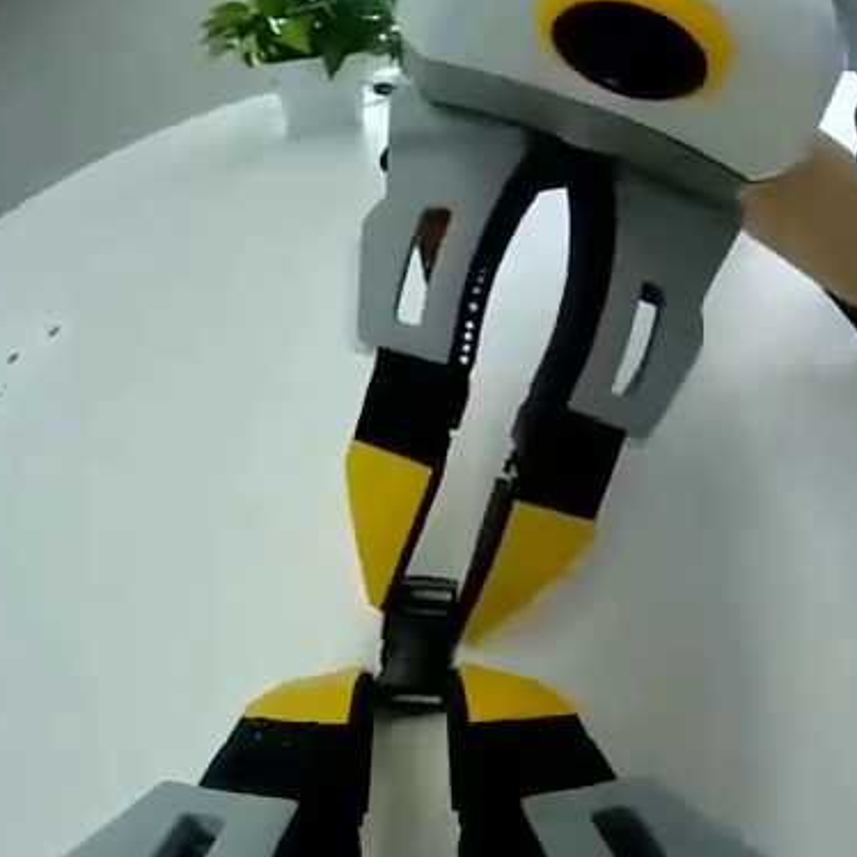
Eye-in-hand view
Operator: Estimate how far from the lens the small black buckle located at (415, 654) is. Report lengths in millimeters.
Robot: 120 mm
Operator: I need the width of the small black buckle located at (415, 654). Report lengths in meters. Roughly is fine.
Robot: 0.02 m
